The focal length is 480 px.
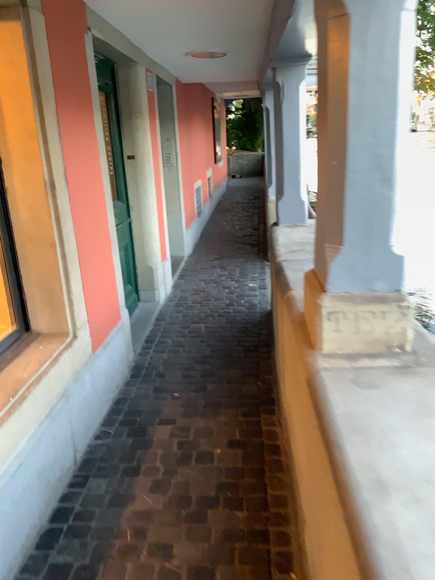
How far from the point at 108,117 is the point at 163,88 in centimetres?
124

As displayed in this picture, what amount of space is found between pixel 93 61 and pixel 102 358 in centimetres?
163

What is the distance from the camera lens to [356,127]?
4.43 feet

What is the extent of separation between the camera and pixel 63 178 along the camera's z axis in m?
2.11

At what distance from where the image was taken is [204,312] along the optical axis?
4027mm

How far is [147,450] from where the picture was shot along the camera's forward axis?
88.1 inches

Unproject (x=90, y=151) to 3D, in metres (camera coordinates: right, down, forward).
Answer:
(-0.65, -0.68, 2.51)

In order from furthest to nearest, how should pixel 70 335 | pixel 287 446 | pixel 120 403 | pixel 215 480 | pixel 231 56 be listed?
pixel 231 56 > pixel 120 403 > pixel 70 335 > pixel 215 480 > pixel 287 446

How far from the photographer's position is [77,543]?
1725 mm

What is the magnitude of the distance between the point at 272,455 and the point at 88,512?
81cm

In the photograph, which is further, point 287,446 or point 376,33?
point 287,446

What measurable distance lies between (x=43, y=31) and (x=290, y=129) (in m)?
1.97

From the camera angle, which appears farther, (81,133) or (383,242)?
(81,133)

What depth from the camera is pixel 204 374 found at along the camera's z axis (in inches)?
117

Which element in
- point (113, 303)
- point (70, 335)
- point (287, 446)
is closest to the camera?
point (287, 446)

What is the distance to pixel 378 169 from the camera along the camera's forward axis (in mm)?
1375

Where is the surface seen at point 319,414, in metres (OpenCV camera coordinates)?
(0.26, 0.33, 1.22)

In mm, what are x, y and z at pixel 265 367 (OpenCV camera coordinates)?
(304, 523, 3031)

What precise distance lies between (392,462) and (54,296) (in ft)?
5.45

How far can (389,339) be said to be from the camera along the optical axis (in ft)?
4.84

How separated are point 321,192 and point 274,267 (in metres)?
1.14

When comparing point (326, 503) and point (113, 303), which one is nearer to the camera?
point (326, 503)

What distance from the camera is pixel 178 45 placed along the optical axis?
3623 mm
